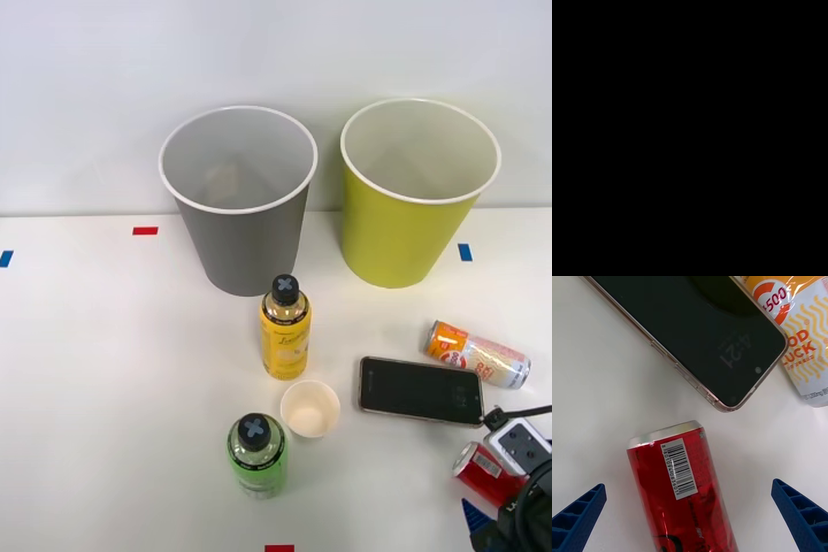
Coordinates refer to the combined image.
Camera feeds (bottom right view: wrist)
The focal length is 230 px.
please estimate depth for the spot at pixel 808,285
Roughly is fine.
164 mm.
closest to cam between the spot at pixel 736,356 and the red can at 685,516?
The red can at 685,516.
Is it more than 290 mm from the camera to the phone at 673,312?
No.
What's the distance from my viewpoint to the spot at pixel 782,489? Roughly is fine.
131 mm.
